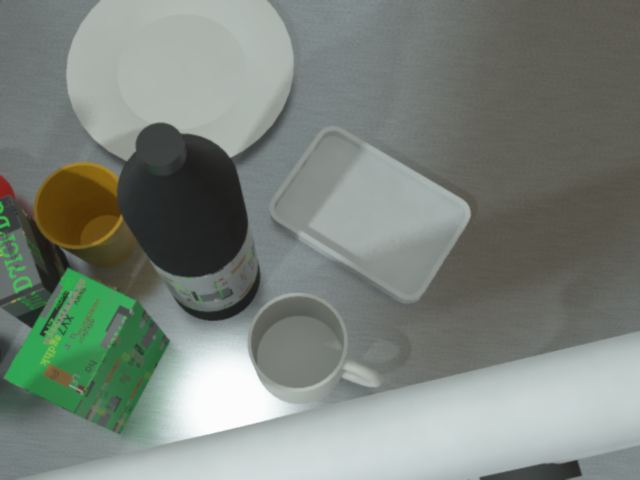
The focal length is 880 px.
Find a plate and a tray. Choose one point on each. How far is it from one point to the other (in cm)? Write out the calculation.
Plate: at (180, 70), depth ≈ 91.2 cm
Tray: at (370, 214), depth ≈ 86.4 cm
Difference in the image plane ≈ 24.7 cm
Depth difference = 91.2 - 86.4 = 4.8 cm
Straight-line distance = sqrt(difference in the image plane^2 + depth difference^2) = sqrt(24.7^2 + 4.8^2) = 25.2 cm
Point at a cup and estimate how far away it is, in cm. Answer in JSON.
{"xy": [84, 214], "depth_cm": 84.5}
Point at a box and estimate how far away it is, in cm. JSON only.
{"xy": [26, 264], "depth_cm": 68.3}
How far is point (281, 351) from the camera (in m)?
0.821
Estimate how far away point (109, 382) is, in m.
0.700
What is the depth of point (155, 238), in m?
0.609
